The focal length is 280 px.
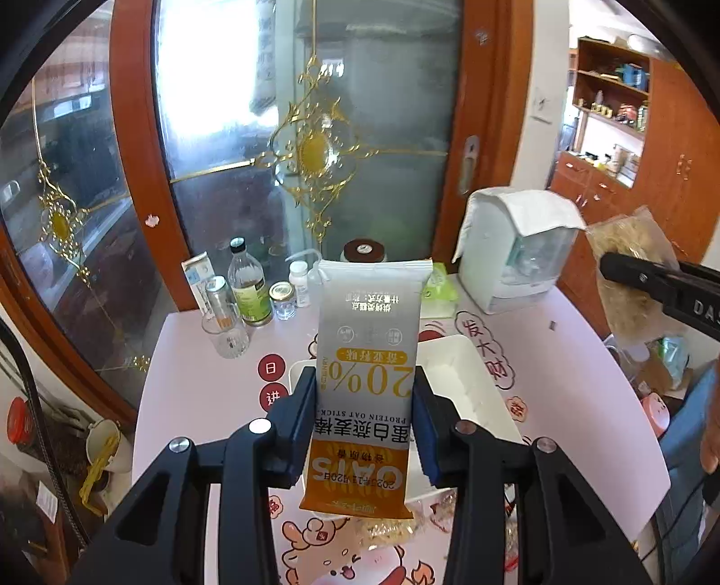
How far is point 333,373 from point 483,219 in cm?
55.9

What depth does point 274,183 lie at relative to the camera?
0.499 metres

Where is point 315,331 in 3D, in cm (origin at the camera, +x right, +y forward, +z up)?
(-9.1, 58.9, -5.6)

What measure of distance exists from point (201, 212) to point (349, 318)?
0.532 meters

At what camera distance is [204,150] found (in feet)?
1.330

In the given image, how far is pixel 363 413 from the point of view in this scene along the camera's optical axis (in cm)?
10.4

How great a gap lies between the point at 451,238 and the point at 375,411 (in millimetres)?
667

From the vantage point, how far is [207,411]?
43.4 cm

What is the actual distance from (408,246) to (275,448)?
68.4cm

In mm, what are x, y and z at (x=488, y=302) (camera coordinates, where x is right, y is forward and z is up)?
(303, 595, 7)

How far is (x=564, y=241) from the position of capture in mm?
521

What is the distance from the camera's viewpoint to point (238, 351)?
53.4 centimetres

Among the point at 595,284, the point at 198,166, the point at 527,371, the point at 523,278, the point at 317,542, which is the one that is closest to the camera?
the point at 317,542

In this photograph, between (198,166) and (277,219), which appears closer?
(198,166)

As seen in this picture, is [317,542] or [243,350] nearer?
[317,542]

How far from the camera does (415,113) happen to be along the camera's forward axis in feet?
1.514

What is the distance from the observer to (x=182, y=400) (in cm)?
44.3
